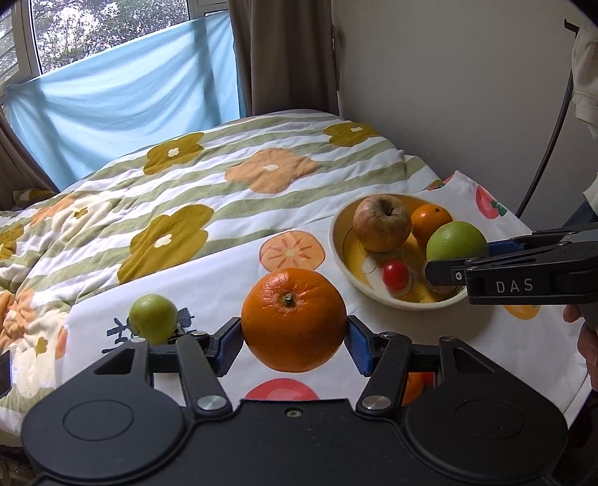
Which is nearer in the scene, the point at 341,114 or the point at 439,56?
the point at 439,56

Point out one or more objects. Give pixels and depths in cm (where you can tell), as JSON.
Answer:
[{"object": "small green apple", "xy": [153, 318], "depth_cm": 25.8}, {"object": "wall", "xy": [448, 93], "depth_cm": 75.6}, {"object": "flowered striped quilt", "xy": [186, 194], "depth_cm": 79.6}, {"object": "red cherry tomato", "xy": [395, 274], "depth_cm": 29.4}, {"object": "small orange fruit", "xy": [413, 387]}, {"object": "white fruit-print cloth", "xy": [224, 283], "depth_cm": 33.4}]

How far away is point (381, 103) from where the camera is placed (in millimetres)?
1097

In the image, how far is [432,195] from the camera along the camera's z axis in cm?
44.1

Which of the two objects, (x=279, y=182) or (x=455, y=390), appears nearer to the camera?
(x=455, y=390)

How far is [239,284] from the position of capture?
0.333 meters

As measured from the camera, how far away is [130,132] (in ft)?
3.940

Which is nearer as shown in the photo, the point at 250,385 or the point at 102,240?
the point at 250,385

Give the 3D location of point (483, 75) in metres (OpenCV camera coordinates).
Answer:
(0.604, -0.587, 0.589)

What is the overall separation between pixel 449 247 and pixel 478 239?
0.027 meters

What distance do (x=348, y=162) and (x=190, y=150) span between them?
0.620 meters

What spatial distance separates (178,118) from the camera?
1.288 m

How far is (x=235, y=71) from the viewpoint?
1248 mm

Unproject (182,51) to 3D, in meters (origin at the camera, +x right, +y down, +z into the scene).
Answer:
(-0.574, -1.070, 1.056)

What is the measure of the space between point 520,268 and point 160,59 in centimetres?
159.4

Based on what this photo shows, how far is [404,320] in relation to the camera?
284mm

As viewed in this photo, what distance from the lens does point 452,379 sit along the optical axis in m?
0.066

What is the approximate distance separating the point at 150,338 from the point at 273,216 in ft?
1.613
